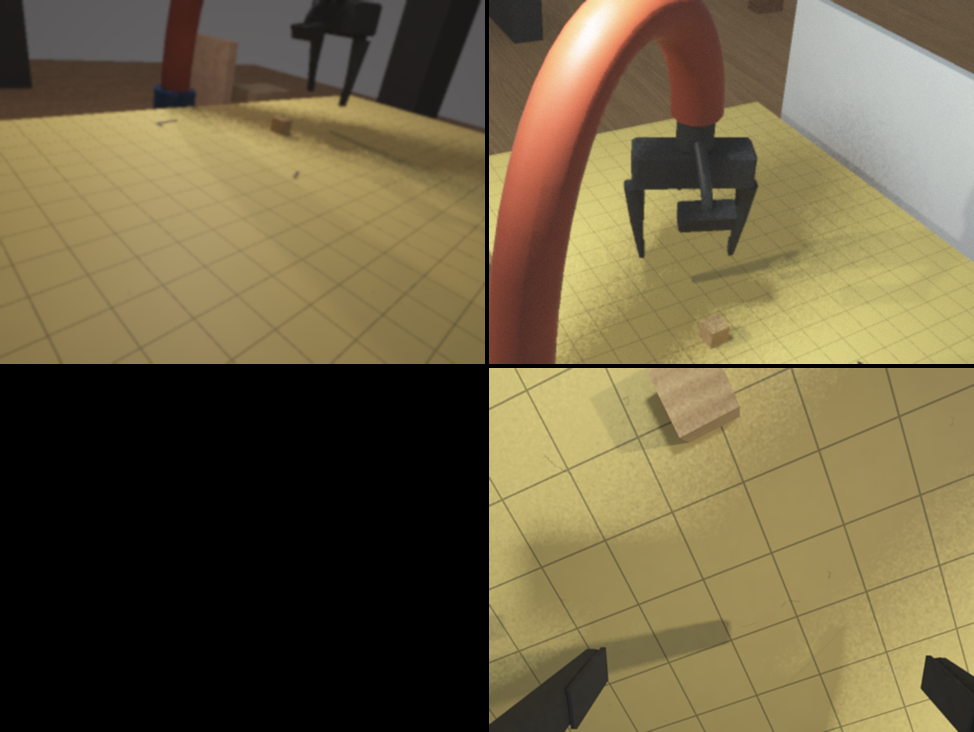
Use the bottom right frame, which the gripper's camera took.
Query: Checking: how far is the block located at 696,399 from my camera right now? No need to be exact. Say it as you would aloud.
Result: twelve centimetres
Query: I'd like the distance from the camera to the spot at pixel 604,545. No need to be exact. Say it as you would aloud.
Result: sixteen centimetres
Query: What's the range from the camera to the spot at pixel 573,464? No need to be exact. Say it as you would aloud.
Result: fifteen centimetres
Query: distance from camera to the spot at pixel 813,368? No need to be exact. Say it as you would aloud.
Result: fourteen centimetres
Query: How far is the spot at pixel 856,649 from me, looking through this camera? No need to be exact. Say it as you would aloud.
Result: seventeen centimetres
